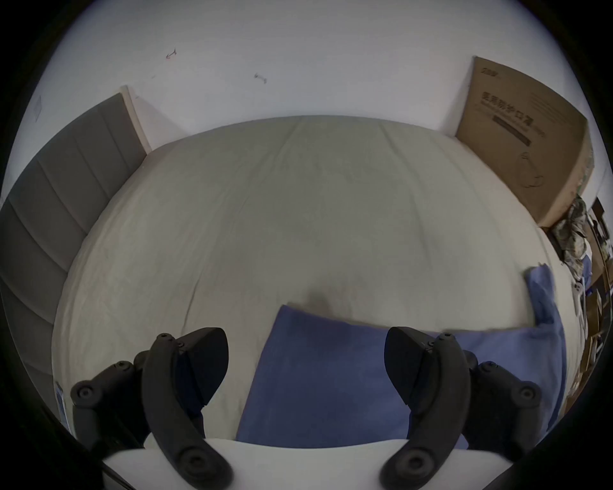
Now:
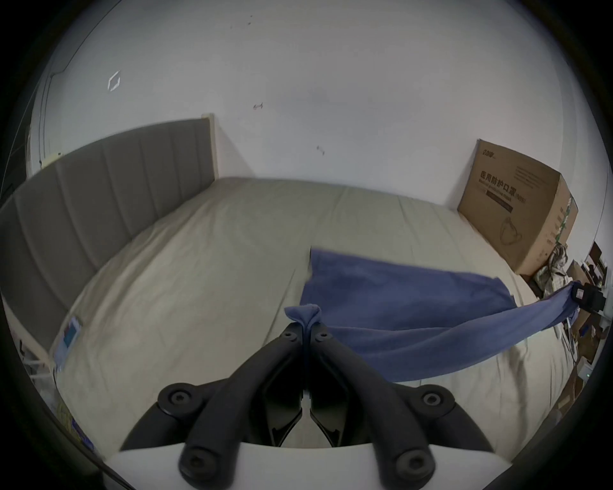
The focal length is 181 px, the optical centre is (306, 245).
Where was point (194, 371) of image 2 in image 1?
out of view
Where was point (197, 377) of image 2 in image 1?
out of view
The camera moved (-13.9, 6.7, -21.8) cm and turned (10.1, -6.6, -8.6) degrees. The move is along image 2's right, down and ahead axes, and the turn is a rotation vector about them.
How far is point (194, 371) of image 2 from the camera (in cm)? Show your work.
In image 1: out of view, so can't triangulate
Depth: about 19.2 cm
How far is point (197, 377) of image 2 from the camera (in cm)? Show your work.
In image 1: out of view, so can't triangulate
Depth: about 18.5 cm
